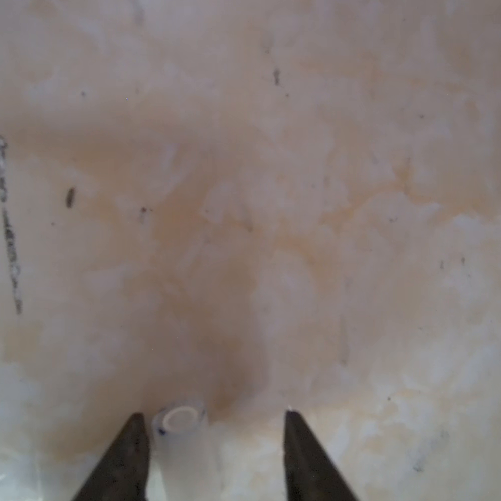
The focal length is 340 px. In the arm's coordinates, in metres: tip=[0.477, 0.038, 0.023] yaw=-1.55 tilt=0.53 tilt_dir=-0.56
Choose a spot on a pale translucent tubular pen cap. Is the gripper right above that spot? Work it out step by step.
Pale translucent tubular pen cap: at (185, 446)
Where the gripper would land: (209, 423)
Offset right in the image ≈ -0.008 m
Offset up in the image ≈ -0.004 m
Image right, in the arm's axes = (cos(yaw), sin(yaw)) = (cos(-1.55), sin(-1.55)) = (0.021, -1.000)
Image up, in the arm's axes = (-sin(yaw), cos(yaw)) = (1.000, 0.021)
Move = offset right * image right + offset up * image up = -0.008 * (0.021, -1.000) + (-0.004) * (1.000, 0.021) = (-0.004, 0.008) m
Goal = tip + move = (0.477, 0.038) + (-0.004, 0.008) = (0.473, 0.046) m
Distance to move = sqrt((-0.004)^2 + 0.008^2) = 0.009 m
Lined up (within 0.02 m)? 0.009 < 0.02, so yes
